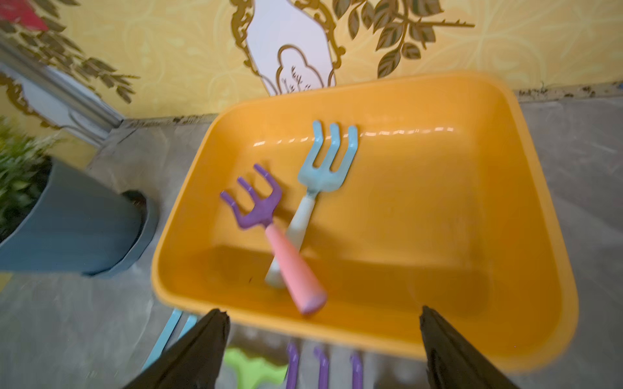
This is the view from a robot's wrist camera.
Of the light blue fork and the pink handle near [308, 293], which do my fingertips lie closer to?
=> the pink handle
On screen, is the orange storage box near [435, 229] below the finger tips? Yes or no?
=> no
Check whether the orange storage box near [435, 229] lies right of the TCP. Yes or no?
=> yes
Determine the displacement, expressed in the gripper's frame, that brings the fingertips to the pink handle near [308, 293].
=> 0.7 cm to the left, 6.0 cm down and 6.5 cm forward
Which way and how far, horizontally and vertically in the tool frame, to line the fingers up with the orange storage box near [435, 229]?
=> 12.6 cm to the right and 4.5 cm down
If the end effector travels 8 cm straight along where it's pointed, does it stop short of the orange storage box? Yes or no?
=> yes
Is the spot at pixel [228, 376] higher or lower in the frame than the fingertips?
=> lower
